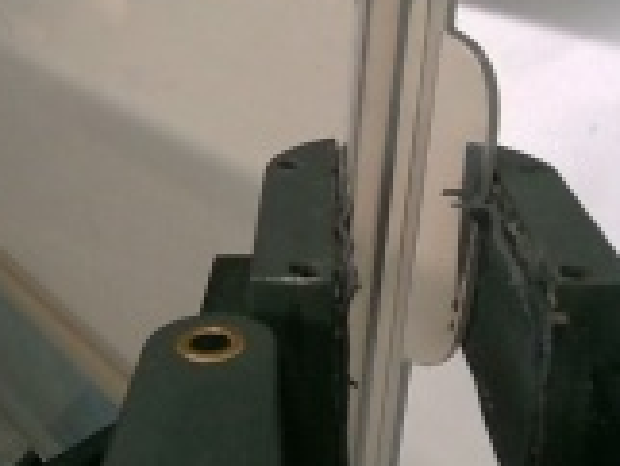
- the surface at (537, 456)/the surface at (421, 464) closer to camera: surface at (537, 456)
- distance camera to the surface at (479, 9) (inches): 10
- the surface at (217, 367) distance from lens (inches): 3
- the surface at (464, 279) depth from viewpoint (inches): 4
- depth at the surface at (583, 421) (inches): 3
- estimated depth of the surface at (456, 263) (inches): 4
